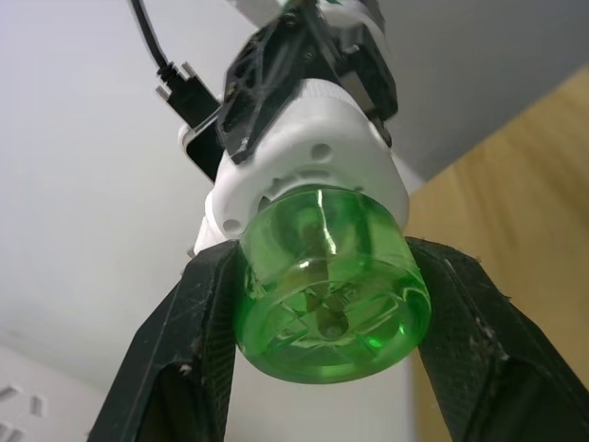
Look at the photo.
Q: Tell me how far into the scene the spot at [165, 340] sits, measured from the camera.
A: Its depth is about 0.062 m.
Q: Which is farther out, the spot at [385, 359] or the spot at [515, 258]?
A: The spot at [515, 258] lies farther out.
Q: Let me know the depth of the spot at [221, 377].
A: The spot at [221, 377] sits about 0.069 m away.
Q: If I'm looking through this camera, how far away is the spot at [206, 301]?
A: 0.068 m from the camera.
Q: Find the depth of the spot at [218, 384].
A: 0.067 m, roughly.
Q: How far does the camera sit from the spot at [450, 307]?
A: Depth: 0.071 m.
